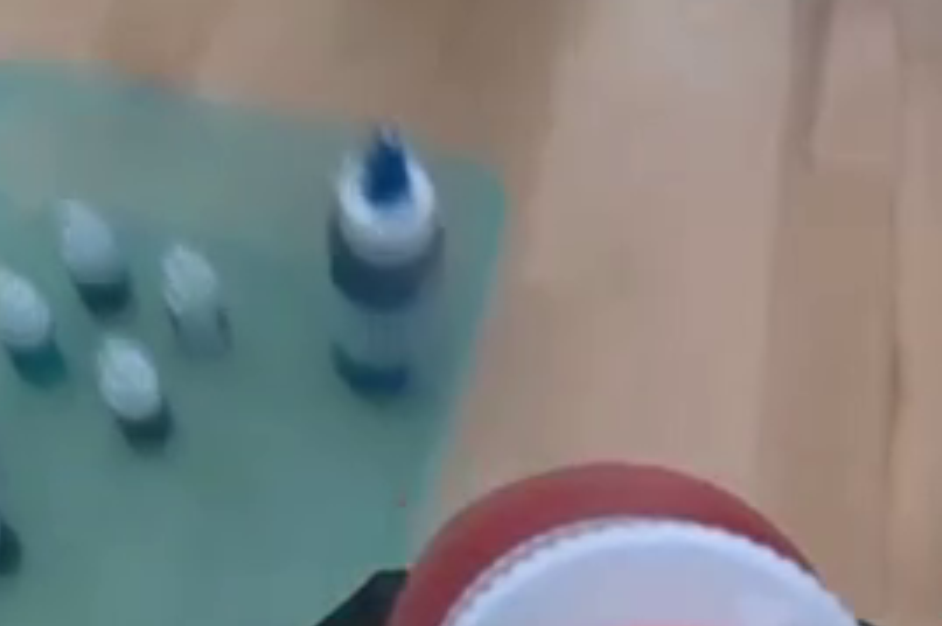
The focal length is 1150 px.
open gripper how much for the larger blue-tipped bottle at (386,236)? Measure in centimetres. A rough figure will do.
~3 cm.
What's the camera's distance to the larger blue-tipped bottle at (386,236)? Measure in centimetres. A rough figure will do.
~32 cm.
